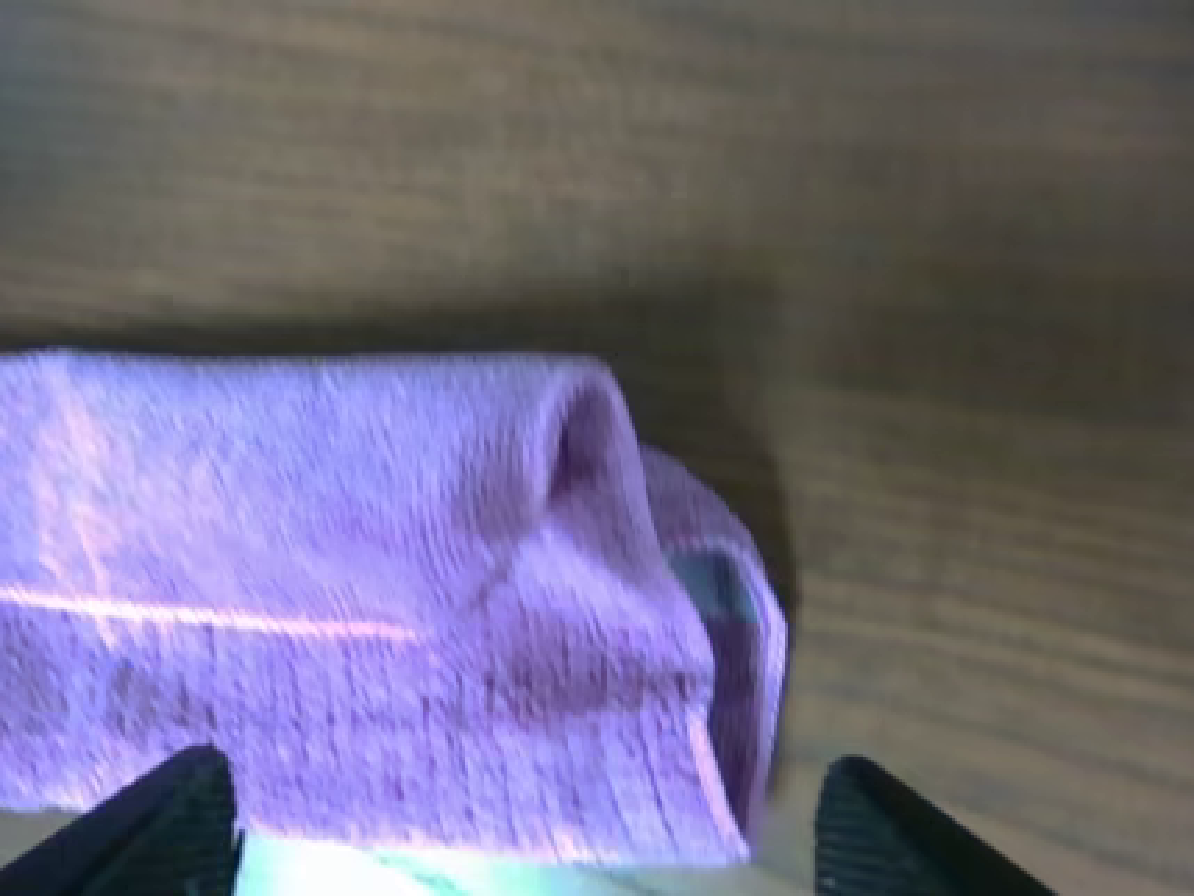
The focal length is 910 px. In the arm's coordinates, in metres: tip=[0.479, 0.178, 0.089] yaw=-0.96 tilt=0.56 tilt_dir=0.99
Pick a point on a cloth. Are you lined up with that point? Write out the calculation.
Cloth: at (48, 566)
Spot straight below the gripper: (614, 720)
Gap right in the image ≈ -0.129 m
Gap up in the image ≈ 0.028 m
Image right, in the arm's axes = (cos(yaw), sin(yaw)) = (cos(-0.96), sin(-0.96)) = (0.574, -0.819)
Image up, in the arm's axes = (-sin(yaw), cos(yaw)) = (0.819, 0.574)
Move = gap right × image right + gap up × image up = -0.129 × (0.574, -0.819) + 0.028 × (0.819, 0.574) = (-0.051, 0.122) m
Goal = tip + move = (0.479, 0.178) + (-0.051, 0.122) = (0.428, 0.300) m
Distance to move = √((-0.051)² + 0.122²) = 0.132 m
Lined up (within 0.02 m)? 0.132 ≥ 0.02, so no
